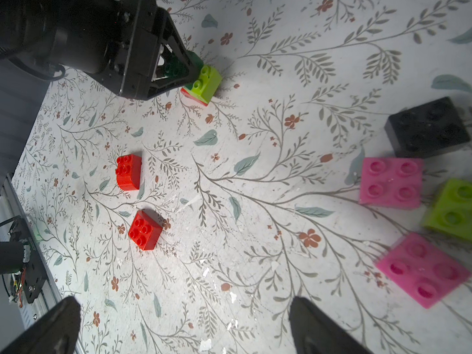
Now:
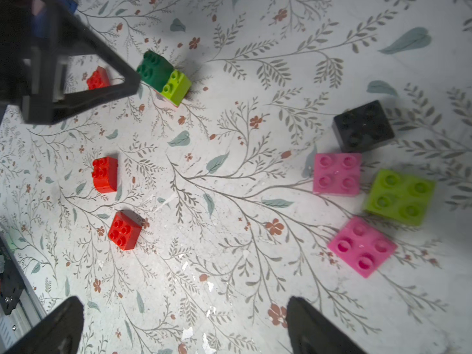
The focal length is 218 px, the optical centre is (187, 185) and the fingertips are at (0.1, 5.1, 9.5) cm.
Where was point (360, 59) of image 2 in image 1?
[423, 50]
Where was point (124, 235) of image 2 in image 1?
[144, 234]
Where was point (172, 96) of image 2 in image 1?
[202, 93]
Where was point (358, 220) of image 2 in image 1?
[417, 238]
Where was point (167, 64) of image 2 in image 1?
[198, 60]
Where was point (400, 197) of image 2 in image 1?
out of view
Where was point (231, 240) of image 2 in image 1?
[258, 249]
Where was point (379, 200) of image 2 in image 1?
[448, 216]
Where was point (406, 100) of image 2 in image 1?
out of view
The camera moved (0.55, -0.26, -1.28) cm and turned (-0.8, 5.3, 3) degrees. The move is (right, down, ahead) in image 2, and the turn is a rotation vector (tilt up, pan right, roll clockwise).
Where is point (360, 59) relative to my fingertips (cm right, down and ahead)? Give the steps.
Same point in image 1: (423, 50)
Lens distortion: small
Corrected for the turn = (423, 50) rotated by (0.8, -5.3, -3) degrees = (378, 47)
Parallax in x = 378 - 360 = 18 px
Pixels from centre = 378 - 187 = 191 px
Depth = (focal length * move right - pixels from centre * move ahead) / parallax = (218 * 0.55 - 191 * (-1.28)) / 18 = (119.9 - (-244.48)) / 18 = 364.38 / 18 = 20.2 cm
Right of the camera ≈ 16.2 cm
Down from the camera ≈ -11.0 cm
Offset = (right, down, depth) - fingertips = (16.2, -11.0, 20.2) - (0.1, 5.1, 9.5) = (16.1, -16.1, 10.7) cm
Between the fingers? no
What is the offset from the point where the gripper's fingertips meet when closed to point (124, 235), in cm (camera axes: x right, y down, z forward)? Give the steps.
Same point in image 1: (144, 234)
Lens distortion: small
Corrected for the turn = (144, 234) rotated by (0.8, -5.3, -3) degrees = (125, 235)
Parallax in x = 125 - 124 = 1 px, too small to triangulate
Estimated depth ≈ 28.5 cm
Right of the camera ≈ -8.2 cm
Down from the camera ≈ 6.0 cm
Offset = (right, down, depth) - fingertips = (-8.2, 6.0, 28.5) - (0.1, 5.1, 9.5) = (-8.3, 0.9, 19.0) cm
Between the fingers? no
